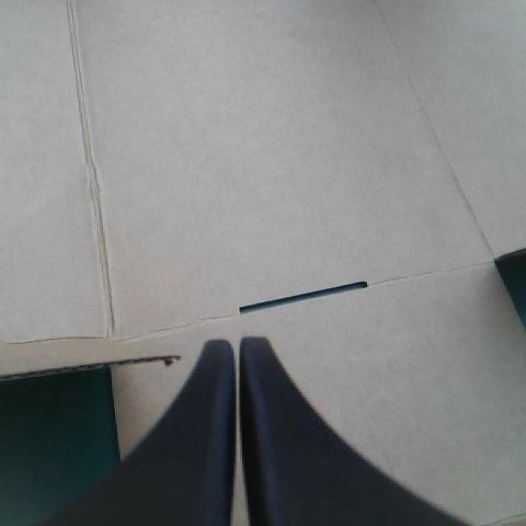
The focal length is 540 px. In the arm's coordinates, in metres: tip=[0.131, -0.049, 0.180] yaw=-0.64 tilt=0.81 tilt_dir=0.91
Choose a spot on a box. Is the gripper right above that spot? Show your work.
Box: at (270, 164)
Going straight down, the gripper lands at: (234, 431)
Error right in the picture ≈ 0.021 m
Error up in the picture ≈ 0.126 m
Picture right, in the arm's axes = (cos(yaw), sin(yaw)) = (cos(-0.64), sin(-0.64)) = (0.802, -0.597)
Picture up, in the arm's axes = (-sin(yaw), cos(yaw)) = (0.597, 0.802)
Move = error right × picture right + error up × picture up = 0.021 × (0.802, -0.597) + 0.126 × (0.597, 0.802) = (0.092, 0.089) m
New position = tip + move = (0.131, -0.049) + (0.092, 0.089) = (0.223, 0.040) m
Distance to move = √(0.092² + 0.089²) = 0.128 m
Lined up (within 0.02 m)? 0.128 ≥ 0.02, so no
